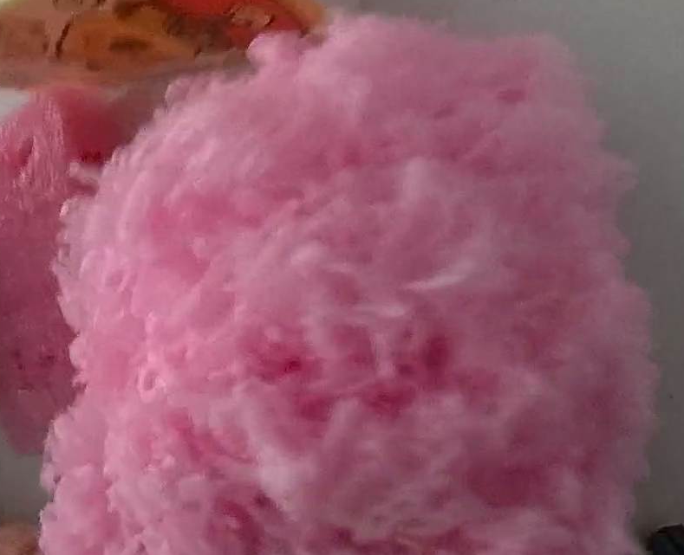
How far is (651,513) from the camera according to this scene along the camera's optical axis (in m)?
0.083

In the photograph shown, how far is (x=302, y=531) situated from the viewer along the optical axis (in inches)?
2.00

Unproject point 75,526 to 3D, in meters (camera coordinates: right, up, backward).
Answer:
(-0.038, -0.032, -0.061)

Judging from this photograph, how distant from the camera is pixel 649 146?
8.1 cm

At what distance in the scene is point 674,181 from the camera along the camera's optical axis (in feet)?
0.264

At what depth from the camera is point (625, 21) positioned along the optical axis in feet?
0.265

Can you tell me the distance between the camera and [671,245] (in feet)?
0.267

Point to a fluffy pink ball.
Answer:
(345,395)

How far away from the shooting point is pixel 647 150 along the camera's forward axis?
0.267ft

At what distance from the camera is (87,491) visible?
0.062m
